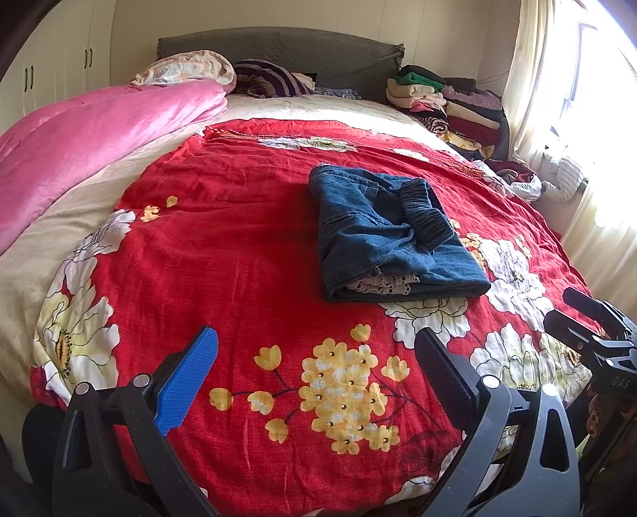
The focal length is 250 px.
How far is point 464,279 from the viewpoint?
20.2 cm

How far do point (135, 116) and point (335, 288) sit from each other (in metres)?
0.664

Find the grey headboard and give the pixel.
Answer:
(278, 43)

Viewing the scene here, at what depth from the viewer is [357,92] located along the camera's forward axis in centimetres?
163.3

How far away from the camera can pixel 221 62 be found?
3.101 ft

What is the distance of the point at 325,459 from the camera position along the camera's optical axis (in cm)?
12.0

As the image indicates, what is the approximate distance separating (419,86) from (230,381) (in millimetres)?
1943

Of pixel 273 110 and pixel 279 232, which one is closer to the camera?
pixel 279 232

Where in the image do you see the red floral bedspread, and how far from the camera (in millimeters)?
(223, 247), 223 millimeters

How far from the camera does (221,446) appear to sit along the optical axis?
114 mm

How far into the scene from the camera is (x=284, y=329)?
0.570 ft

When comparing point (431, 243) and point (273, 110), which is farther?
point (273, 110)

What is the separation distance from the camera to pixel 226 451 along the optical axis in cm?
11.3

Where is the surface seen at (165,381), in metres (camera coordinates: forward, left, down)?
(0.066, 0.052, 0.041)

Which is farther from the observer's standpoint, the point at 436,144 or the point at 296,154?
the point at 436,144

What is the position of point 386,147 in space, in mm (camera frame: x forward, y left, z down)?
(570, -183, -298)

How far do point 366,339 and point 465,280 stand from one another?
115 mm

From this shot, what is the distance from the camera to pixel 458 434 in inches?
5.21

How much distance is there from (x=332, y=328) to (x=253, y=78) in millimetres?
1606
